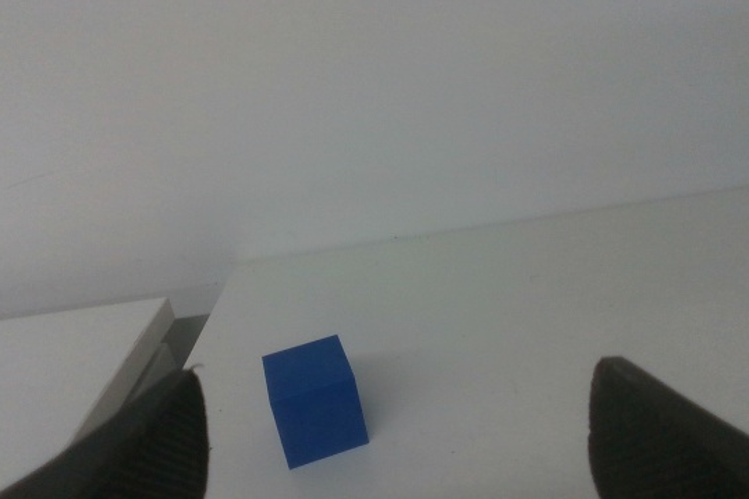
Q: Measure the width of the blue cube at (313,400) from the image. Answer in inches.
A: Looks like 1.9 in.
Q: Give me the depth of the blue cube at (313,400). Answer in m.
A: Roughly 0.359 m from the viewpoint.
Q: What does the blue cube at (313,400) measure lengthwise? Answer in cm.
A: 6.8 cm or so.
